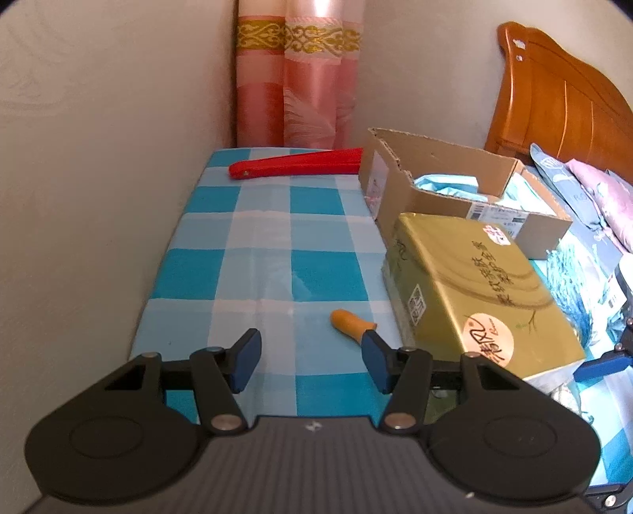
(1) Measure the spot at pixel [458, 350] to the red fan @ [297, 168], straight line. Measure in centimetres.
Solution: Roughly 29.3 centimetres.
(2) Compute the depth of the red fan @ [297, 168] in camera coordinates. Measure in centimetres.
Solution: Around 35.1 centimetres.
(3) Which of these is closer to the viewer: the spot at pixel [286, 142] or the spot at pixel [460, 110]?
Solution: Looks like the spot at pixel [286, 142].
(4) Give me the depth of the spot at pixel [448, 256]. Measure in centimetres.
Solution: Depth: 16.1 centimetres.
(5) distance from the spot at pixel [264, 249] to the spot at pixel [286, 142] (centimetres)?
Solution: ~34.1 centimetres
